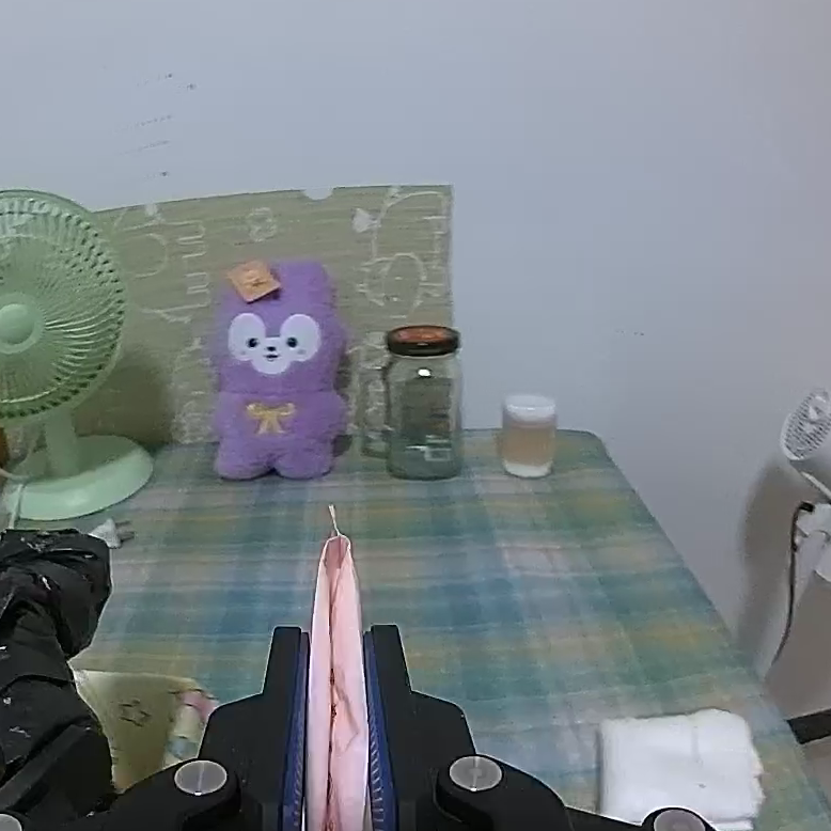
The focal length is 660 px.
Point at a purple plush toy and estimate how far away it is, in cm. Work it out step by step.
Location: (279, 388)
Opposite edges: (277, 267), (280, 477)
Apparent size = √((280 − 277)² + (477 − 267)²) = 210 px
Physical size ≈ 22.0 cm
Distance from the camera = focal length × physical size ÷ apparent size = 660 × 22.0 ÷ 210 = 69.1 cm
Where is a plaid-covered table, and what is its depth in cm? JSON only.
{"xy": [487, 580], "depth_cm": 49.8}
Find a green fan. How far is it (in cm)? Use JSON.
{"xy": [17, 345], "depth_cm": 50.8}
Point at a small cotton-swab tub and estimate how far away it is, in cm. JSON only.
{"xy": [527, 436], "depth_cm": 63.2}
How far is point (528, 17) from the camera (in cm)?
54.9
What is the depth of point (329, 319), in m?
0.660
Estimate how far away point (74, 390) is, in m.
0.573
